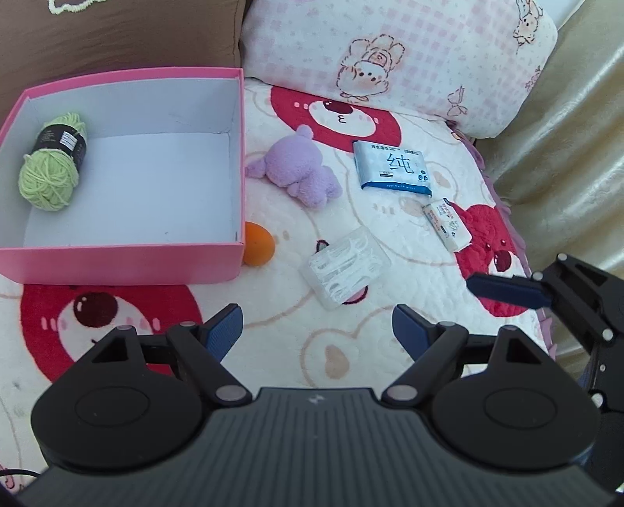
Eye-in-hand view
The surface at (552, 309) lies at roughly 126 millimeters from the camera.
The distance from the camera to the surface at (154, 222) is 283 millimeters.
Of the surface at (426, 95) and the surface at (206, 355), the lower depth value goes to the surface at (206, 355).
The distance of the surface at (475, 261) from the surface at (206, 355) is about 422 millimeters.
Relative to the camera, the surface at (475, 261) sits at a depth of 395 millimeters.
